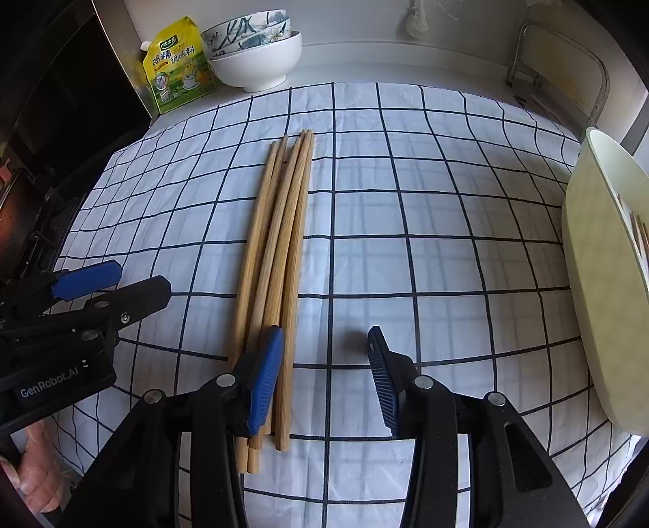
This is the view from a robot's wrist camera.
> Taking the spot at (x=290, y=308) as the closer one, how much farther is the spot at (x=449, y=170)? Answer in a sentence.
The spot at (x=449, y=170) is more remote from the camera than the spot at (x=290, y=308) by 0.037 m.
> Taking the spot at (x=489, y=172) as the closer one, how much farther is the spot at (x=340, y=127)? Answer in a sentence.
The spot at (x=340, y=127) is more remote from the camera than the spot at (x=489, y=172) by 0.037 m.
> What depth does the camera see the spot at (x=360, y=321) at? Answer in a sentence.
The distance between the lens and the spot at (x=360, y=321) is 0.133 m.
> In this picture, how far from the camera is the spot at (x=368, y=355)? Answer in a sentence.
The distance between the lens and the spot at (x=368, y=355) is 0.118 m.
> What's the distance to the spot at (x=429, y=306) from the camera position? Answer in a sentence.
From the viewpoint of this photo, the spot at (x=429, y=306) is 0.131 m away.
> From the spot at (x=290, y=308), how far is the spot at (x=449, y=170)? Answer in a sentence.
The distance of the spot at (x=290, y=308) from the spot at (x=449, y=170) is about 0.163 m.
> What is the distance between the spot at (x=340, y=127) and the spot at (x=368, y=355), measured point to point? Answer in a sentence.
The distance from the spot at (x=340, y=127) to the spot at (x=368, y=355) is 0.200 m.
